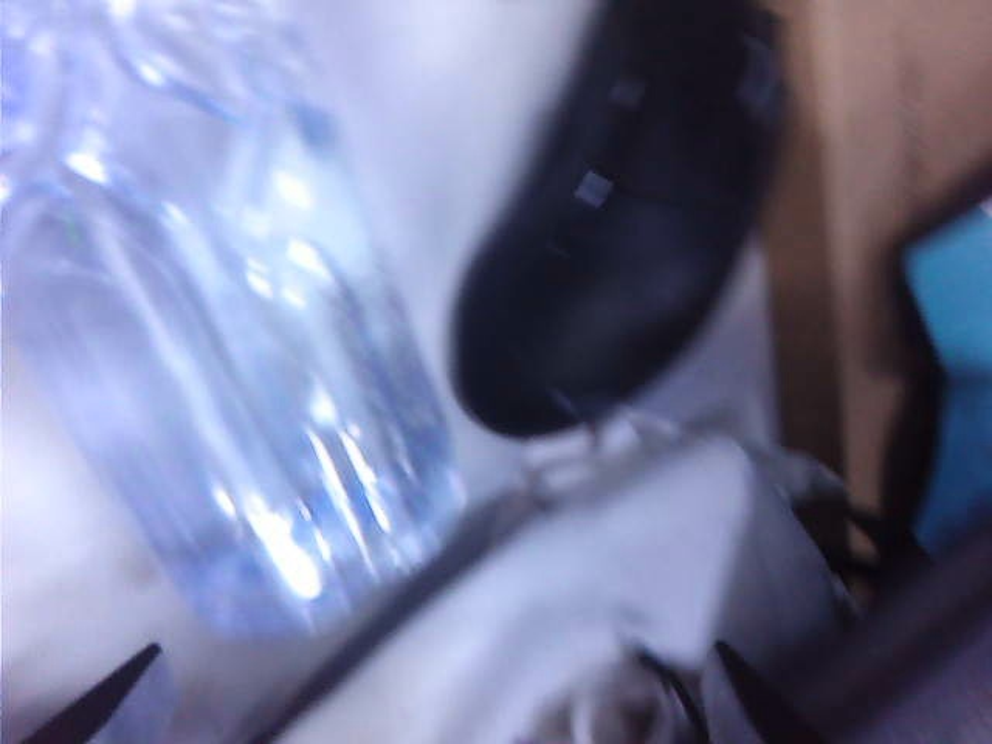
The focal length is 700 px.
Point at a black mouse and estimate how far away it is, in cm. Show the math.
Pixel: (600, 270)
Opposite edges: (531, 170), (729, 272)
Apparent span = √((729 - 531)² + (272 - 170)²) = 223 px
True span ≈ 5.2 cm
Depth = focal length · true span / apparent span = 700 · 5.2 / 223 = 16.3 cm
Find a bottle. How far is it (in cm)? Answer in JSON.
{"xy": [211, 332], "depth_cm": 14.1}
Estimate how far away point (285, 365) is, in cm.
15.2
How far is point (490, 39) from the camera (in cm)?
15.6
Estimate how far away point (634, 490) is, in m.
0.17
